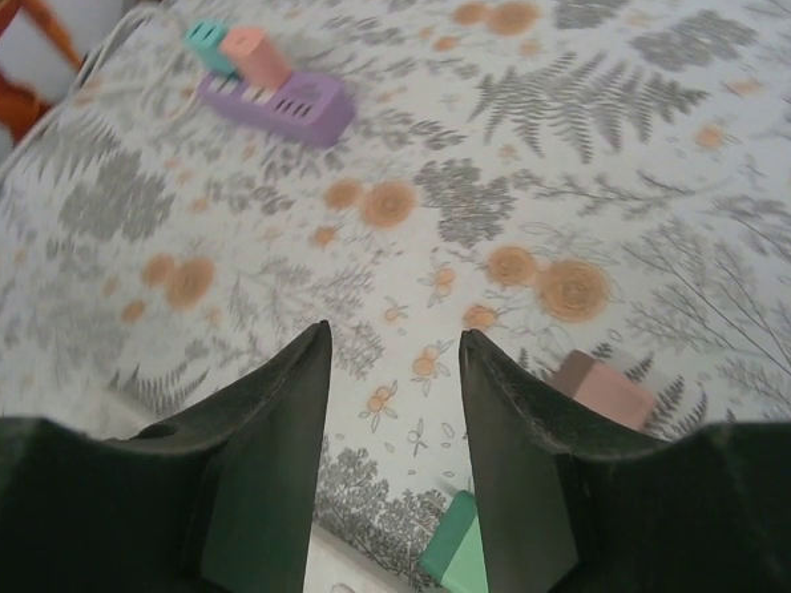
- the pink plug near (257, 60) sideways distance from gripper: 11.4 cm left
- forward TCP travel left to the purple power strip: 28.4 cm
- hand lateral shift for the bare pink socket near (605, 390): 10.0 cm right
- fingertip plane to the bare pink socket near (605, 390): 3.7 cm
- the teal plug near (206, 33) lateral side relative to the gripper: left
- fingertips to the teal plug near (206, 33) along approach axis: 35.3 cm
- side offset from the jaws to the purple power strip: 7.1 cm left
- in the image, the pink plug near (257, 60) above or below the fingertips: above
